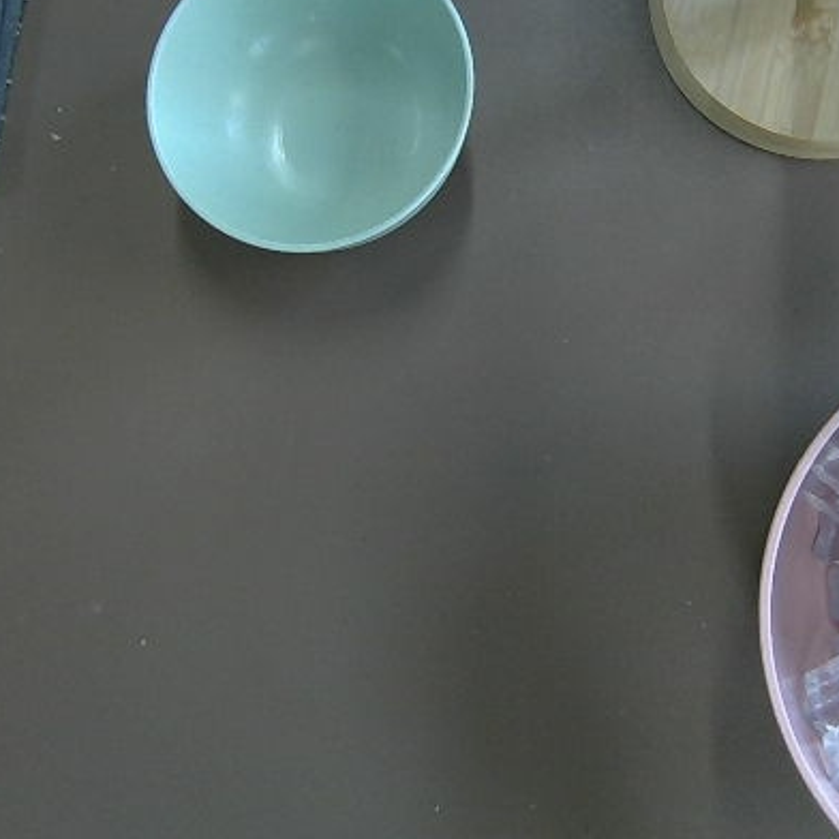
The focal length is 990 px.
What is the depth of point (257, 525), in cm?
43.4
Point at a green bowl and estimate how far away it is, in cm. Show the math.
Pixel: (311, 67)
Edges: (148, 92), (471, 92)
Apparent span = 471 - 148 = 323 px
Real span ≈ 13.3 cm
Depth = focal length · real span / apparent span = 990 · 13.3 / 323 = 40.8 cm
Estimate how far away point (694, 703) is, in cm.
40.7
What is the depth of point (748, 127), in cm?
42.7
